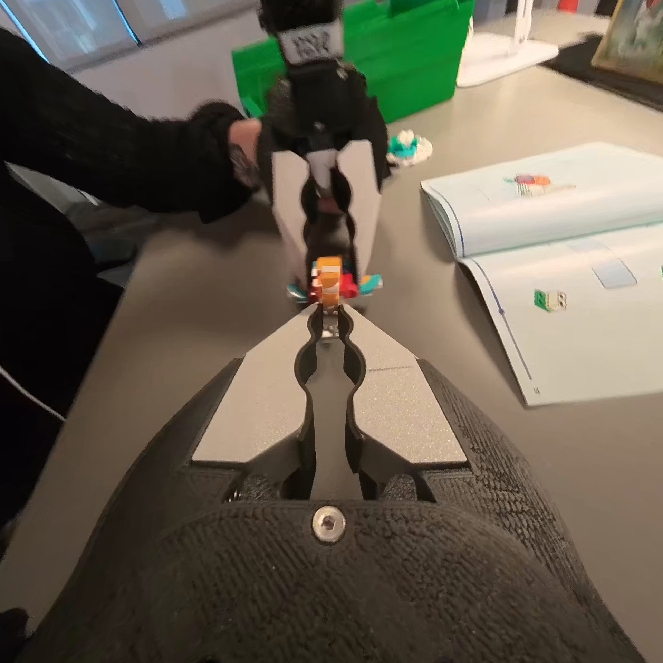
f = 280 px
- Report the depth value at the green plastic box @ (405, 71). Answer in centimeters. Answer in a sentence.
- From the lens, the green plastic box @ (405, 71) is about 35.6 cm away.
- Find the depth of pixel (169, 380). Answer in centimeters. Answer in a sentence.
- In this image, the depth of pixel (169, 380) is roughly 21.5 cm.
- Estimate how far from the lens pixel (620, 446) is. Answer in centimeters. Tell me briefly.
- In camera coordinates, pixel (620, 446) has a depth of 13.3 cm.
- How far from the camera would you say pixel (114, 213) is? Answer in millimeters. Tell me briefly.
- The camera is separated from pixel (114, 213) by 2271 mm.
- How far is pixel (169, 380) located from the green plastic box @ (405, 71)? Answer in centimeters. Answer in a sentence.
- In the real scene, pixel (169, 380) and the green plastic box @ (405, 71) are separated by 45.3 cm, point to point.
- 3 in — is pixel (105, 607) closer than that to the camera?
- Yes.
